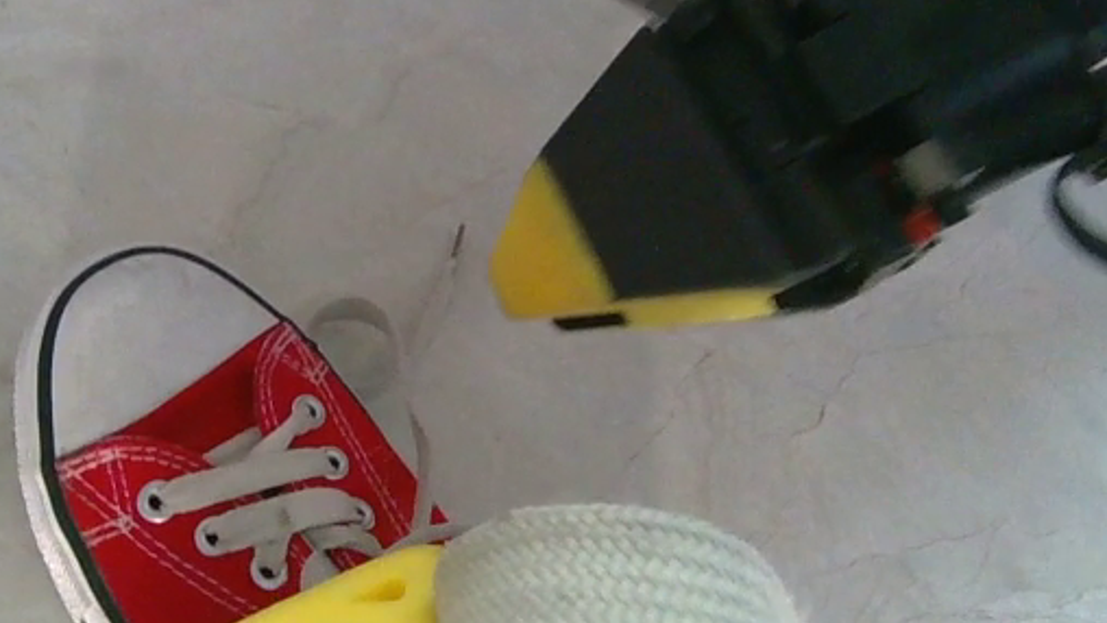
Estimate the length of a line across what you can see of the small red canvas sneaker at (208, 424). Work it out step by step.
Actual size ≈ 8.4 cm
Endpoints: (27, 505), (332, 370)
Apparent size = sqrt((332 - 27)^2 + (505 - 370)^2) = 334 px
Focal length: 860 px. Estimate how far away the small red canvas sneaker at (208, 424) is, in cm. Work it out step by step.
Distance from the camera = focal length * actual size / apparent size = 860 * 8.4 / 334 = 21.6 cm
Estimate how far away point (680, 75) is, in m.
0.174
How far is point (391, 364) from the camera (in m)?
0.295
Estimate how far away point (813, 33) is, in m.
0.170
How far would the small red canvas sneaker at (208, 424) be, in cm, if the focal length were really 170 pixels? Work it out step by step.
Distance from the camera = focal length * actual size / apparent size = 170 * 8.4 / 334 = 4.3 cm
